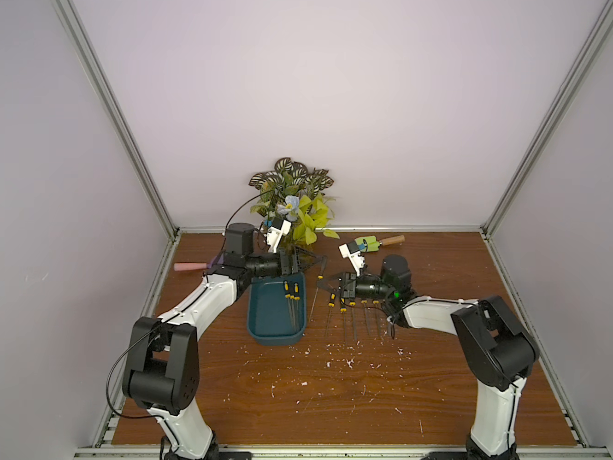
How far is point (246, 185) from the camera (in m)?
1.060
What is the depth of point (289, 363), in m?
0.920
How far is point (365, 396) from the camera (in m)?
0.858
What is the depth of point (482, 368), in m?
0.537
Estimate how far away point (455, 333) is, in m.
0.607
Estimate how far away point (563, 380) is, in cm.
93.0
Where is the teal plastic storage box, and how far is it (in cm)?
(274, 320), 99.8 cm
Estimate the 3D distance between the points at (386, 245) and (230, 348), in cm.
62.5
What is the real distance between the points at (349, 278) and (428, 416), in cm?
39.6
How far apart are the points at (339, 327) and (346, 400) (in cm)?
20.9
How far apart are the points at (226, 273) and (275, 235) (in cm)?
18.0
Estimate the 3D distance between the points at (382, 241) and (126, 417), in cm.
92.2
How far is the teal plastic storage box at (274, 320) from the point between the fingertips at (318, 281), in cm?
22.9
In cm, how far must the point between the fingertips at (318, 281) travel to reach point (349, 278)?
8.3
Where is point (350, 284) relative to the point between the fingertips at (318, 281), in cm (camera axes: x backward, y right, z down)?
5.8, 7.6, 0.3
